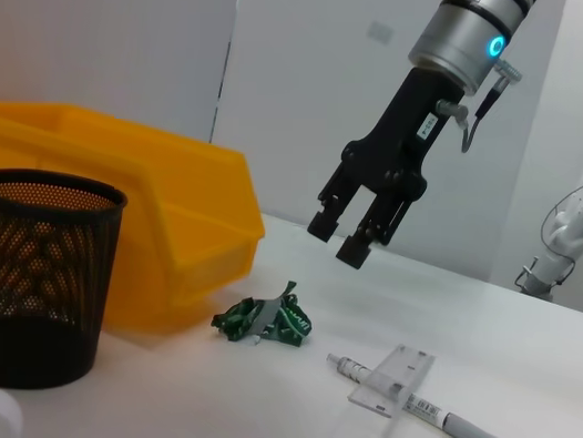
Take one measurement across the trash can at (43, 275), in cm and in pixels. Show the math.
Actual span ≈ 12.9 cm
Edge pixels: (35, 388), (51, 172)
Apparent span = √((51 − 35)² + (388 − 172)²) = 217 px
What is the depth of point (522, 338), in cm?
64.0
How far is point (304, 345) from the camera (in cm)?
51.0
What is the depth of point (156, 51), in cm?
75.1
